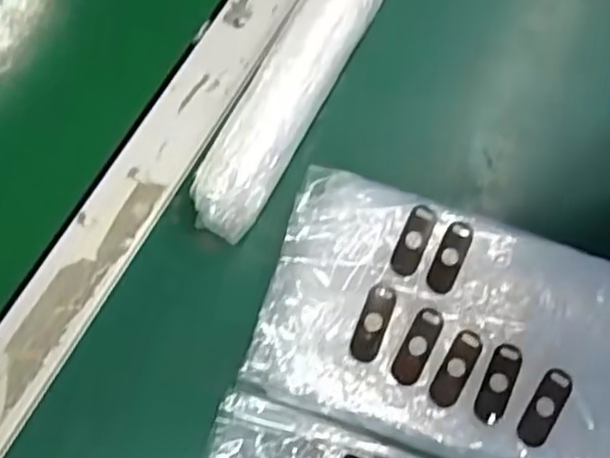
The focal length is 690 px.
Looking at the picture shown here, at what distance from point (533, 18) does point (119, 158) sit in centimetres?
29.0

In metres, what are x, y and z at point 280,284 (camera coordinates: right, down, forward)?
(-0.013, 0.029, 0.364)

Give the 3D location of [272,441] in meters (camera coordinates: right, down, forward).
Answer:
(-0.016, 0.105, 0.340)

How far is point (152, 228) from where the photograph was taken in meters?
0.390

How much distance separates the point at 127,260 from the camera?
1.252ft

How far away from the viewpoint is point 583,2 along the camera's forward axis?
1.513 ft

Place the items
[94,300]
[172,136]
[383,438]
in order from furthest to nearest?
1. [172,136]
2. [94,300]
3. [383,438]

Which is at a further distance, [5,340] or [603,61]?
[603,61]

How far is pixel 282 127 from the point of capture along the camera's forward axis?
0.378 m

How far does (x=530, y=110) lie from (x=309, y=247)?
0.195 metres

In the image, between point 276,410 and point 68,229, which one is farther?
point 68,229

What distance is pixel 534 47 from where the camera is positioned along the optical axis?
1.518 feet

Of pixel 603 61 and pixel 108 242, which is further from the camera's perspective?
pixel 603 61

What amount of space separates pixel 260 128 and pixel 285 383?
5.34 inches

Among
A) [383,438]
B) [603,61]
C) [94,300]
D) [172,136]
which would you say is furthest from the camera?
[603,61]

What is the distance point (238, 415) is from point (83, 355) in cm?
9.3

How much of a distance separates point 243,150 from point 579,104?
23.5 cm

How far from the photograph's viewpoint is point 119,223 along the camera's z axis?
1.281ft

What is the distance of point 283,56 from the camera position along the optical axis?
38.8 centimetres

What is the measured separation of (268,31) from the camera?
0.445m

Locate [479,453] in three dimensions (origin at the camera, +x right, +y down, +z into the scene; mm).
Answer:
(85, 109, 334)

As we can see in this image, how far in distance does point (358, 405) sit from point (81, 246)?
0.575 feet

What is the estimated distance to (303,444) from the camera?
13.37 inches
